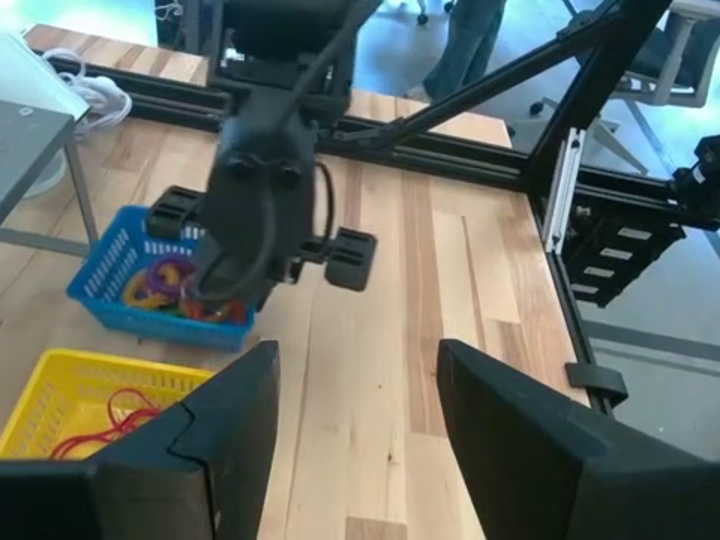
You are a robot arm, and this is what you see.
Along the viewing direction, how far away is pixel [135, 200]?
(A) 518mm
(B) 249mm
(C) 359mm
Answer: A
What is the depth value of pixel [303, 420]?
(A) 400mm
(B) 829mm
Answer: A
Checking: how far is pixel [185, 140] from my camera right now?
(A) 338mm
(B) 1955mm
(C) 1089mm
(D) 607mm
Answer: D
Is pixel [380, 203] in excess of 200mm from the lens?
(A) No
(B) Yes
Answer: B
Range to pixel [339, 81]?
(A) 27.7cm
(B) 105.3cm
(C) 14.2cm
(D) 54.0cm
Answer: A
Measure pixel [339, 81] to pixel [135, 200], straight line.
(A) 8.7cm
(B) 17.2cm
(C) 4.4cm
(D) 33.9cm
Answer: D
